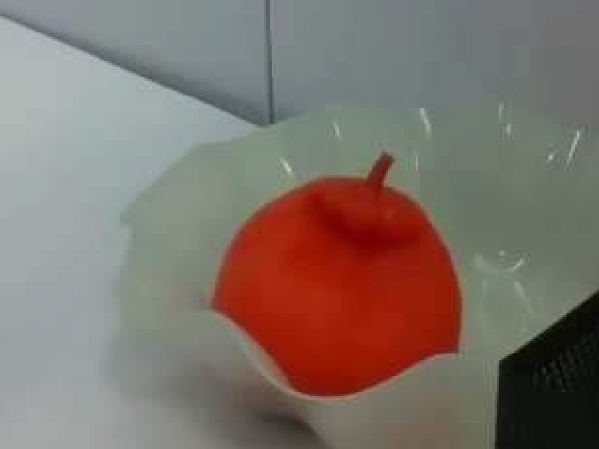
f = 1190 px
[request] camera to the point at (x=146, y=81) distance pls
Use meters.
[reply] The point at (x=146, y=81) sits 0.711 meters from the camera.
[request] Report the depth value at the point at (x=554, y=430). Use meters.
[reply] The point at (x=554, y=430) is at a depth of 0.233 meters.
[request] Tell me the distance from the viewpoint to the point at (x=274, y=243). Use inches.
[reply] From the lens, the point at (x=274, y=243) is about 15.6 inches away.
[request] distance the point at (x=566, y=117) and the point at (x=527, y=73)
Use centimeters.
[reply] The straight-line distance between the point at (x=566, y=117) and the point at (x=527, y=73) is 2.6 centimeters.
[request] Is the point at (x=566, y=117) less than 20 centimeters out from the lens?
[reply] no
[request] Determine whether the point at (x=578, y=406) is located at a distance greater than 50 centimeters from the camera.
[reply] no
